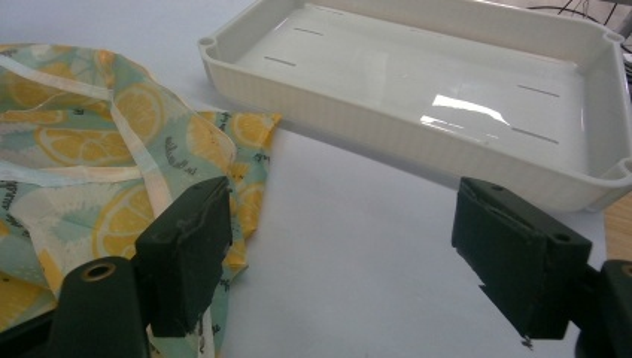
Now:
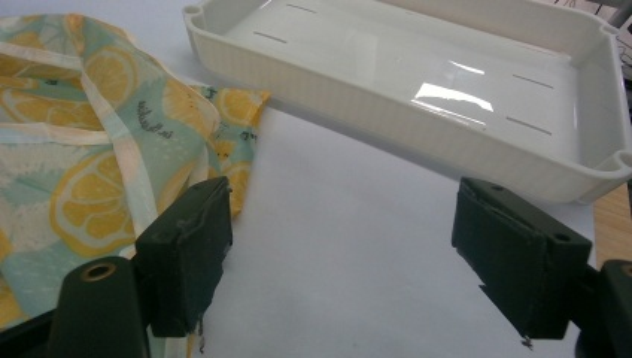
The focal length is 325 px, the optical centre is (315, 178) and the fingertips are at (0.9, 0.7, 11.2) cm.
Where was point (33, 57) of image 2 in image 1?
[64, 86]
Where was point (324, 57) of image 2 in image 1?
[332, 78]
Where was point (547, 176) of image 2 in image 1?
[553, 186]
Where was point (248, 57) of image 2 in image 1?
[259, 83]
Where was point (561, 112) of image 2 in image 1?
[567, 120]
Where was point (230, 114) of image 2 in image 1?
[243, 136]
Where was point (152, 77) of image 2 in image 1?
[177, 114]
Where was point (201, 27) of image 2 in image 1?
[215, 57]
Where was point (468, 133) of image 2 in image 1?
[472, 147]
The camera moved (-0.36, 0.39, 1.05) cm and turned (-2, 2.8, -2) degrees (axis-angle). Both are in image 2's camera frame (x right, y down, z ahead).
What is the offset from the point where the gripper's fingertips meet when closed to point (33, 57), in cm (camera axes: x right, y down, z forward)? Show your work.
In image 1: (64, 86)
Lens distortion: small
Without the rotation = (64, 86) rotated by (2, -2.8, 2) degrees = (38, 60)
Parallax in x = 38 - 33 = 5 px, too small to triangulate
Estimated depth: about 19.0 cm
Right of the camera: about -16.6 cm
Down from the camera: about -7.2 cm
From the fingertips = (right, down, depth) - fingertips = (-16.6, -7.2, 19.0) - (0.9, 0.7, 11.2) = (-17.5, -7.9, 7.8) cm
Is that point where the fingertips would close? no
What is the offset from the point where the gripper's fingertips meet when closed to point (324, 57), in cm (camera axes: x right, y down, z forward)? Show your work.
In image 1: (332, 78)
Lens distortion: small
Without the rotation = (332, 78) rotated by (2, -2.8, 2) degrees = (320, 66)
Parallax in y = 66 - 57 = 9 px, too small to triangulate
Estimated depth: about 28.8 cm
Right of the camera = (x - centre x) * depth / focal length = (324 - 315) * 28.8 / 325 = 0.8 cm
Down from the camera = (y - centre y) * depth / focal length = (57 - 178) * 28.8 / 325 = -10.7 cm
From the fingertips = (right, down, depth) - fingertips = (0.8, -10.7, 28.8) - (0.9, 0.7, 11.2) = (-0.1, -11.4, 17.6) cm
Is that point where the fingertips would close? no
